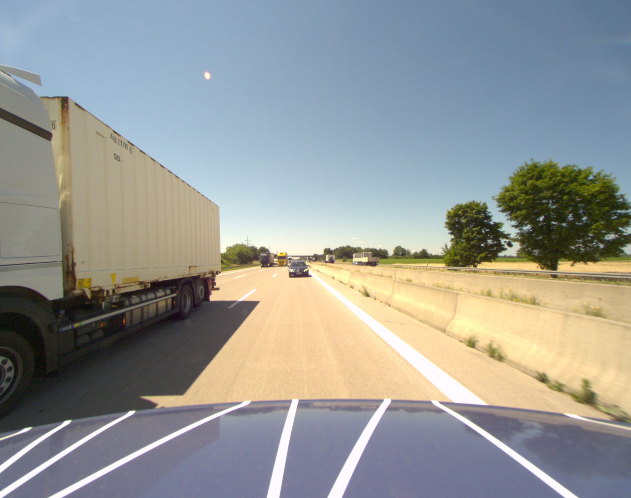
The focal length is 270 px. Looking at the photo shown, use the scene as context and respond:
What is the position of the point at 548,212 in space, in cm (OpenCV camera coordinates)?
(2162, -329, 2745)

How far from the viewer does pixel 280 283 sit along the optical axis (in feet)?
61.5

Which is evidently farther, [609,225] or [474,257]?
[474,257]

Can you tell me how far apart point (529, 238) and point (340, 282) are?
979 inches

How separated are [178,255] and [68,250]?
10.9 feet

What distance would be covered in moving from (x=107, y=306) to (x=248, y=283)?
16199 millimetres

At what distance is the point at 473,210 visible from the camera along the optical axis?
40603 mm

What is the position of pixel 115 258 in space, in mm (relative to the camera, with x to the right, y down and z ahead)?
(-3376, 165, 4319)

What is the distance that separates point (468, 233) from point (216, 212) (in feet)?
129

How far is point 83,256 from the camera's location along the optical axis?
3629mm

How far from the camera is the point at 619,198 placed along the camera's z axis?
2737cm

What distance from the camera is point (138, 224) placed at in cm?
501

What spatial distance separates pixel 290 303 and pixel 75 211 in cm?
764

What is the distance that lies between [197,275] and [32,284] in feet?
17.0

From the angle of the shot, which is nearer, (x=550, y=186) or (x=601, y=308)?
(x=601, y=308)

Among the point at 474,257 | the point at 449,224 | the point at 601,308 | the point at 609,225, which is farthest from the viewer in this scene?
the point at 449,224

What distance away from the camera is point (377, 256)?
59.3 m

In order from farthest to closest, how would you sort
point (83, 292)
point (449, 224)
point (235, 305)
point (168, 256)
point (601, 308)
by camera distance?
point (449, 224), point (235, 305), point (168, 256), point (601, 308), point (83, 292)

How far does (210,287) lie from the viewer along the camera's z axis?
30.9 feet

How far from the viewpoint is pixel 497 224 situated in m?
40.0

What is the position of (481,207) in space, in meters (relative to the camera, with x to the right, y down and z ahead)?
(22.55, -5.50, 39.51)

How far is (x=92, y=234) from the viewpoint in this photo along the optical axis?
3857 millimetres

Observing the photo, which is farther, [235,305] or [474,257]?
[474,257]
